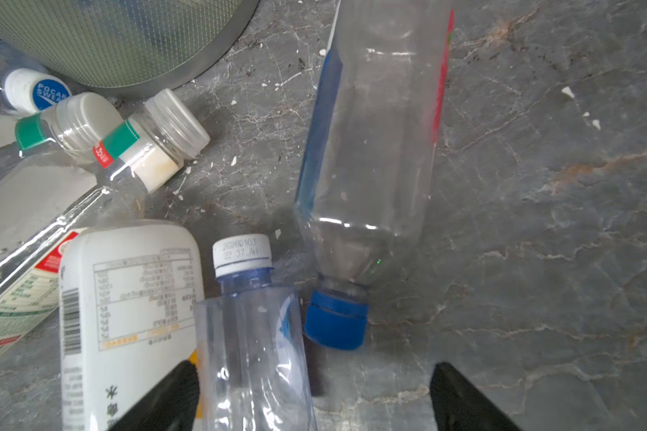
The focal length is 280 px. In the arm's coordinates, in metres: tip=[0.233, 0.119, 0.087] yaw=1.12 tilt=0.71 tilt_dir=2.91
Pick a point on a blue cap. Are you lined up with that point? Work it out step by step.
Blue cap: pixel (337, 316)
Spot straight below the gripper: (326, 349)
Error right in the picture ≈ 0.006 m
Error up in the picture ≈ 0.014 m
Picture right, in the arm's axes = (cos(yaw), sin(yaw)) = (cos(1.12), sin(1.12)) = (0.436, 0.900)
Picture up, in the arm's axes = (-sin(yaw), cos(yaw)) = (-0.900, 0.436)
Move = error right * picture right + error up * picture up = 0.006 * (0.436, 0.900) + 0.014 * (-0.900, 0.436) = (-0.010, 0.012) m
Target = tip + move = (0.233, 0.119) + (-0.010, 0.012) = (0.223, 0.131) m
Distance to move = sqrt((-0.010)^2 + 0.012^2) = 0.016 m
Lined up (within 0.02 m)? 0.016 < 0.02, so yes
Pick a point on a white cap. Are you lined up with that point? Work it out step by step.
White cap: pixel (241, 252)
Spot straight below the gripper: (326, 349)
Error right in the picture ≈ -0.044 m
Error up in the picture ≈ 0.043 m
Picture right, in the arm's axes = (cos(yaw), sin(yaw)) = (cos(1.12), sin(1.12)) = (0.436, 0.900)
Picture up, in the arm's axes = (-sin(yaw), cos(yaw)) = (-0.900, 0.436)
Move = error right * picture right + error up * picture up = -0.044 * (0.436, 0.900) + 0.043 * (-0.900, 0.436) = (-0.058, -0.021) m
Target = tip + move = (0.233, 0.119) + (-0.058, -0.021) = (0.175, 0.098) m
Distance to move = sqrt((-0.058)^2 + (-0.021)^2) = 0.062 m
Lined up (within 0.02 m)? 0.062 >= 0.02, so no
